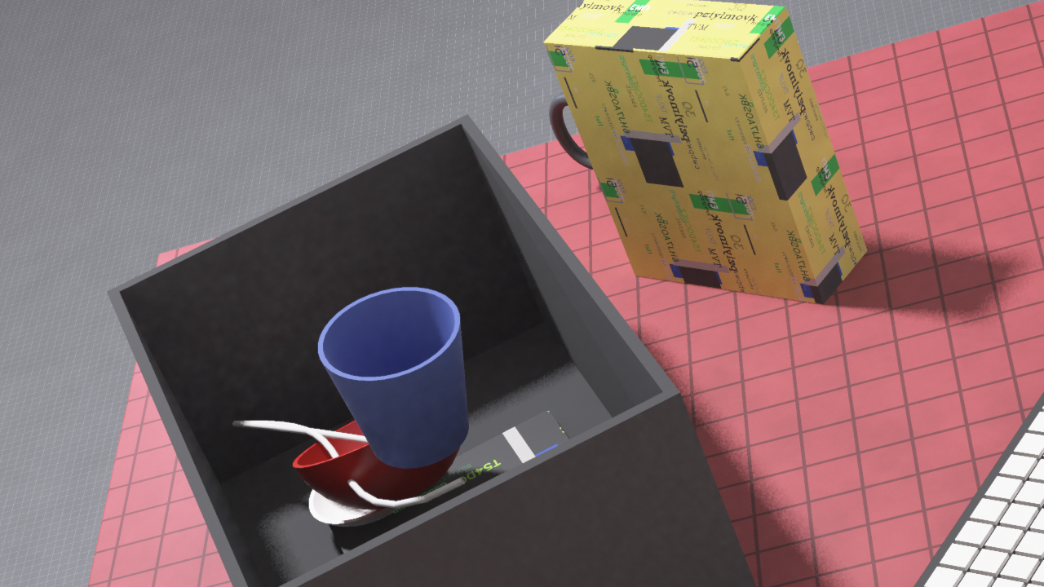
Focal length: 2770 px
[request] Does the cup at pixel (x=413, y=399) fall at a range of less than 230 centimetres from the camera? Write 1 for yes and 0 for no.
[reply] 1
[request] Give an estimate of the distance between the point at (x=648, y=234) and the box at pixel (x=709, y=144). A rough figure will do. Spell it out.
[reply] Twelve centimetres
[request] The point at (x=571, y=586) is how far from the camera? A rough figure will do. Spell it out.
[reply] One hundred fifty-two centimetres
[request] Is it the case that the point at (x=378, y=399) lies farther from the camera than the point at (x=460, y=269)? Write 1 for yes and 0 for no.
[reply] 0
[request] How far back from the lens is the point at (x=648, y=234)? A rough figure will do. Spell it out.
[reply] One hundred eighty-six centimetres
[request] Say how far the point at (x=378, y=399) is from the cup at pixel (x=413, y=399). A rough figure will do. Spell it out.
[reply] Two centimetres
